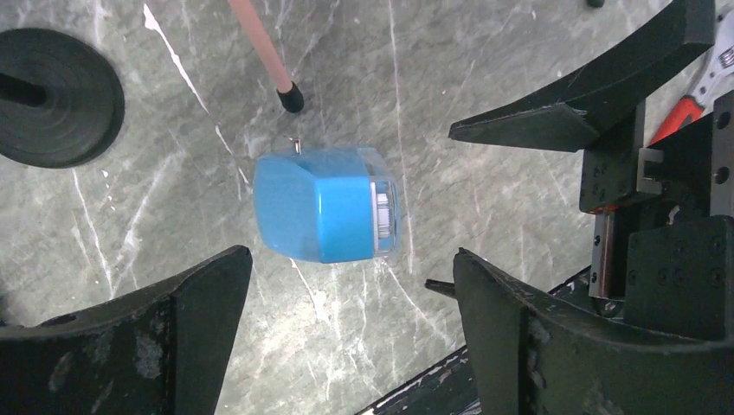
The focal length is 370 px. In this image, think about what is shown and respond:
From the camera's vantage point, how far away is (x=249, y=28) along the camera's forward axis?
262mm

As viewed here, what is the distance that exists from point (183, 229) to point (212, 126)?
9.6 cm

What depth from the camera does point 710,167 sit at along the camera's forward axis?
0.140m

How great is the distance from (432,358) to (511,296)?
13.32 inches

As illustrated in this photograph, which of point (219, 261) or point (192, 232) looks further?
point (192, 232)

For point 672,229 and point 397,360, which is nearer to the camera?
point 672,229

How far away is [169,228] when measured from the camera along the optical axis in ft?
1.095

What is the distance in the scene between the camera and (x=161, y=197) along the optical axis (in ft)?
1.083

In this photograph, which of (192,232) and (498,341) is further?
(192,232)

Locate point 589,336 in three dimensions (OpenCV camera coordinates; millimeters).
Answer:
(38, 22, 63)

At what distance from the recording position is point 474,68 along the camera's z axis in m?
0.378

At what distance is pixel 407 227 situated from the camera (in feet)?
1.243

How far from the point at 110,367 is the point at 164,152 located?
30.1 centimetres

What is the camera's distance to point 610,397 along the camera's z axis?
0.185ft

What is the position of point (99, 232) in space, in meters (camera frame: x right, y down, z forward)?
(-0.232, 0.019, 0.322)

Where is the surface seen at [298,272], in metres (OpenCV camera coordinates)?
(-0.065, 0.061, 0.361)

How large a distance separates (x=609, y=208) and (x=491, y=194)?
0.206 m

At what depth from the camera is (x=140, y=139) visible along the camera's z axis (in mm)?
322

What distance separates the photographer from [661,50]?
0.438ft

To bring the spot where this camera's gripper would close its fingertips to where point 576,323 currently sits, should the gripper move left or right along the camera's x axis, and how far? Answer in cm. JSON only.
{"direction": "right", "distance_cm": 4.9}

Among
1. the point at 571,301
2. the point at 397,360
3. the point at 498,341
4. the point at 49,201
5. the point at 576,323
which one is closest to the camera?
the point at 576,323

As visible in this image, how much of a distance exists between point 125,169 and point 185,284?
0.919 ft

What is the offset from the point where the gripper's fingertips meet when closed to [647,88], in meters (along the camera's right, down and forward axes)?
(0.120, -0.067, 0.001)

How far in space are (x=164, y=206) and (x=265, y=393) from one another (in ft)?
0.670

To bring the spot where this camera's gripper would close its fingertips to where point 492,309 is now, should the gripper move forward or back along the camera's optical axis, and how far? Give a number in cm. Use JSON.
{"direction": "back", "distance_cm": 4.7}

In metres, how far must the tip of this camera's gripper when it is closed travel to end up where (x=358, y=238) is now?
0.018

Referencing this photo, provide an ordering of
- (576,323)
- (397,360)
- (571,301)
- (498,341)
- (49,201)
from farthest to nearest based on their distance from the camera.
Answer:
(571,301), (397,360), (49,201), (498,341), (576,323)
